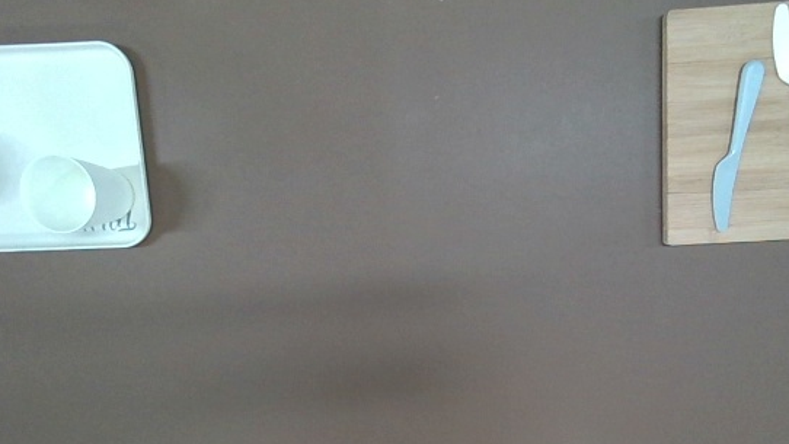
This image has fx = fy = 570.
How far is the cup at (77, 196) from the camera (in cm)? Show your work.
True span ≈ 7.2 cm
Edge pixels: (77, 160), (77, 229)
Span in pixels = 229 - 160 = 69 px
Distance from the camera = focal length * true span / span in pixels = 570 * 7.2 / 69 = 59.5 cm
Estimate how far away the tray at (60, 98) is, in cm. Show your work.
True span ≈ 22.1 cm
Edge pixels: (63, 43), (69, 248)
Span in pixels = sqrt((69 - 63)^2 + (248 - 43)^2) = 205 px
Distance from the camera = focal length * true span / span in pixels = 570 * 22.1 / 205 = 61.4 cm
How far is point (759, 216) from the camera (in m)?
0.593
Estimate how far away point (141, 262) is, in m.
0.638
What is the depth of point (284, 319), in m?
0.642
